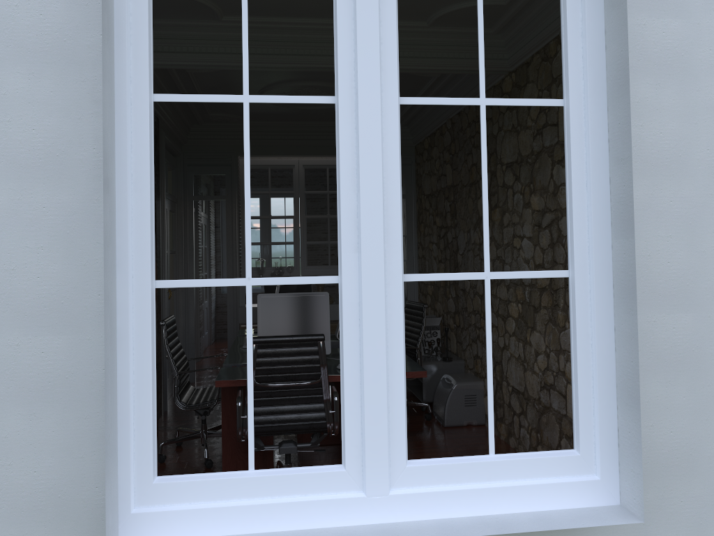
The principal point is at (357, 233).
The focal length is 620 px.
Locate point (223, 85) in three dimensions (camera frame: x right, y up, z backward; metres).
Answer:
(-1.20, 1.33, -5.54)

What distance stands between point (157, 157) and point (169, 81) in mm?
768

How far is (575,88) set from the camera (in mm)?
1963

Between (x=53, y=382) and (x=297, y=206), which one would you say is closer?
(x=53, y=382)

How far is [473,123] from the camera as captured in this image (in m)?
5.39

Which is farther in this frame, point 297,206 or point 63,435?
point 297,206

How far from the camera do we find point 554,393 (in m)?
3.89

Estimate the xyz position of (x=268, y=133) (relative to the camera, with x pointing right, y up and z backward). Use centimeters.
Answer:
(-105, 118, -732)

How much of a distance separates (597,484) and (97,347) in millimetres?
1590

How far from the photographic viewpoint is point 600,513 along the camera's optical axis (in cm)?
186

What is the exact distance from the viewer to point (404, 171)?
25.0 feet

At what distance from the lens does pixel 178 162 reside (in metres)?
7.13

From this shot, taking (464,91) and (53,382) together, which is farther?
(464,91)

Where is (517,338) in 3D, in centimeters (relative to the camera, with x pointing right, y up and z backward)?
(117, -76, -448)

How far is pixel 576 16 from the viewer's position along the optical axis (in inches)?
77.6

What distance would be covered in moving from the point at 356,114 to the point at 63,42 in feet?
3.02

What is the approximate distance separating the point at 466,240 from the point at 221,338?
6.55 m

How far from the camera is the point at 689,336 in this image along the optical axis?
2.12 meters

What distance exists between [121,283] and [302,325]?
2454 mm

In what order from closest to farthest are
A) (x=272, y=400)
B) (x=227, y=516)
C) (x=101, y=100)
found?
1. (x=227, y=516)
2. (x=101, y=100)
3. (x=272, y=400)

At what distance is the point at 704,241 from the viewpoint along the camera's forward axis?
84.0 inches

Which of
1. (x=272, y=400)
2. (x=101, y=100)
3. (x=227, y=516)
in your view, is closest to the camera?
(x=227, y=516)

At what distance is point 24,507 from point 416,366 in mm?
2600
